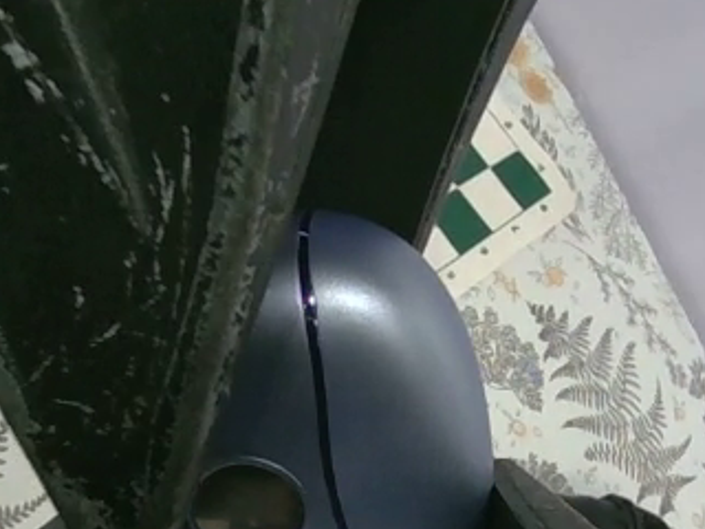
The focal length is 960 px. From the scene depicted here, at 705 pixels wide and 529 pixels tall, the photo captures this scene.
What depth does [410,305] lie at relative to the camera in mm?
118

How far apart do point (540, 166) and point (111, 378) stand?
2.003ft

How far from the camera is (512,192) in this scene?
0.649m

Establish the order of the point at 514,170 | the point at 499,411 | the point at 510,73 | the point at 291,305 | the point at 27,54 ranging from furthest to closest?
the point at 510,73, the point at 514,170, the point at 499,411, the point at 291,305, the point at 27,54

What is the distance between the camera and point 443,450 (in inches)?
4.70

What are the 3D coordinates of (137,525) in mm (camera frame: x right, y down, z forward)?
(-23, 28, 99)

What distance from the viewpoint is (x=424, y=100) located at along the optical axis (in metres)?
0.139

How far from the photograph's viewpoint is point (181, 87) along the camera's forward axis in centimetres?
7.6

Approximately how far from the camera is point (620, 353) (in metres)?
0.632

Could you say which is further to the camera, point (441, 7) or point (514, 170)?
point (514, 170)

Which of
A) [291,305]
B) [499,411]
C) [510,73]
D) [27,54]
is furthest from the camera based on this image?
[510,73]

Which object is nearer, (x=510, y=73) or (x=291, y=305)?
(x=291, y=305)

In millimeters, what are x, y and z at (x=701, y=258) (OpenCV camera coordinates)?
(243, -3, 675)

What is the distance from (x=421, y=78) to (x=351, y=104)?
0.037ft

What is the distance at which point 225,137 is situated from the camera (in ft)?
0.254

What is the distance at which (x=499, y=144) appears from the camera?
666mm

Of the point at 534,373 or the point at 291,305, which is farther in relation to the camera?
the point at 534,373

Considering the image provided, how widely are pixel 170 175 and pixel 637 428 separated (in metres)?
0.575

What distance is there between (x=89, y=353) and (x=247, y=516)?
4.0 cm

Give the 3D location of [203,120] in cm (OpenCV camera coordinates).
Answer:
(-1.2, -1.1, 7.7)

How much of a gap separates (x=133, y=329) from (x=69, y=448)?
0.017 meters

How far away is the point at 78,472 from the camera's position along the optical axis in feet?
0.316
